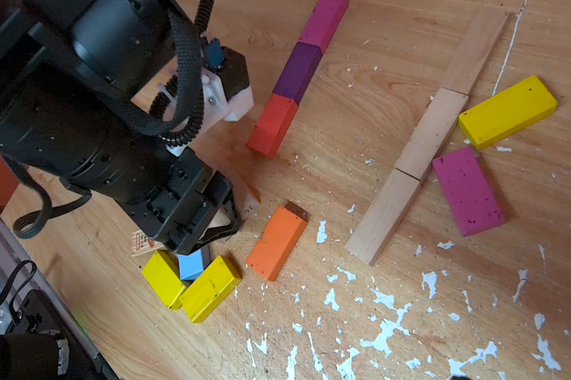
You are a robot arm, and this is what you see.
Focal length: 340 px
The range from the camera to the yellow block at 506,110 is 26.1 cm.
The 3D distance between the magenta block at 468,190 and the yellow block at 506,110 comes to 6.8 cm.
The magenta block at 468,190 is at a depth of 25.6 cm.
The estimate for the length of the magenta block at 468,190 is 6.1 cm.
